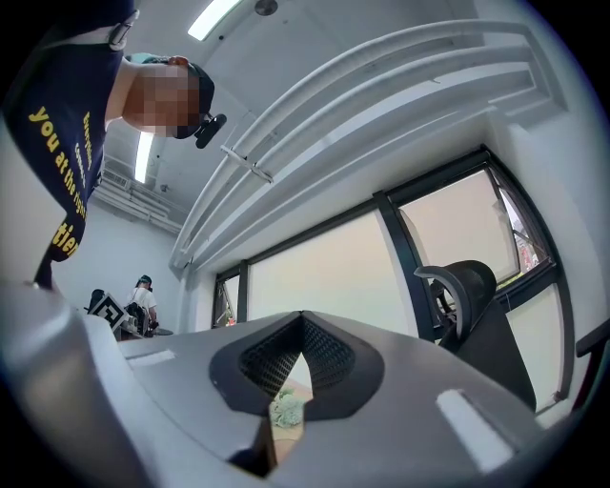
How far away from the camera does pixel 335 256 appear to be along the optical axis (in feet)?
3.54

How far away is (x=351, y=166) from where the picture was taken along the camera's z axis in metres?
0.82

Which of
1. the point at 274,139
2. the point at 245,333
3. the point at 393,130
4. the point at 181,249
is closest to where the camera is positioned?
the point at 245,333

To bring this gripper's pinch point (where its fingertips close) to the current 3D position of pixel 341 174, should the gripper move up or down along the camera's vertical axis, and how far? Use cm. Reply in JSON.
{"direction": "up", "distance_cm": 47.6}

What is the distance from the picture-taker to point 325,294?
3.362 feet

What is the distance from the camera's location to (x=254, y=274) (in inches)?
65.35

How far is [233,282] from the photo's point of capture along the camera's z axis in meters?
2.01

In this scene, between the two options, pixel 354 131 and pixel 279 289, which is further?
pixel 279 289

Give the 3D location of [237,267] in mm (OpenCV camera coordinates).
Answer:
(-932, 348, 1870)

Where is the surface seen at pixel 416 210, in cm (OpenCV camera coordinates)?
(76.4, -21.9, 83.5)

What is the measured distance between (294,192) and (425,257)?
102.2 cm

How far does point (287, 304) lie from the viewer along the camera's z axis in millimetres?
1208

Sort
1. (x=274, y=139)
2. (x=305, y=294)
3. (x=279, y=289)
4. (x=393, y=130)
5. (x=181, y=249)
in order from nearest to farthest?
(x=393, y=130), (x=305, y=294), (x=279, y=289), (x=274, y=139), (x=181, y=249)

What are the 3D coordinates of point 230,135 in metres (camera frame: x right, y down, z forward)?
(-1.024, -1.448, 1.573)

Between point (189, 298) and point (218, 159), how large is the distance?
2532 millimetres

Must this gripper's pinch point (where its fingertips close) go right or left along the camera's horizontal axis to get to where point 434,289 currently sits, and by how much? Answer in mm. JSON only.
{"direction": "right", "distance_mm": 344}

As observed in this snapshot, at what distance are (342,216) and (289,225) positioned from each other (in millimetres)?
439

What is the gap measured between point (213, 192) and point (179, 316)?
2484 millimetres

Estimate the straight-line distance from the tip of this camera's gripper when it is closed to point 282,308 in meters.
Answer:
1.26

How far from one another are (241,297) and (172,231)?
7.990 feet

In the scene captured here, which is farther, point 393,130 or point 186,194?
point 186,194

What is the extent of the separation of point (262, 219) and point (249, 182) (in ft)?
1.22

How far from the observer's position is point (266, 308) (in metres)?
1.35

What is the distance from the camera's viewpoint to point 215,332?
62mm

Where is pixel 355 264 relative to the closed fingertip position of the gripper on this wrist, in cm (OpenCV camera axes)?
(35.1, 10.3, 86.1)

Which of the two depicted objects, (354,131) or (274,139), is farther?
(274,139)

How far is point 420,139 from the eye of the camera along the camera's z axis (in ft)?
1.85
